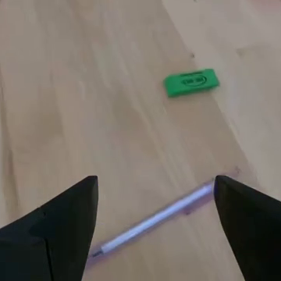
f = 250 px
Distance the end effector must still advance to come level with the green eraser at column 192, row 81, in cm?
14
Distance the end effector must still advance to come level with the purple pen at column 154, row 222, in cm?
6
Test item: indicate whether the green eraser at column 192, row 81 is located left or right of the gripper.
right
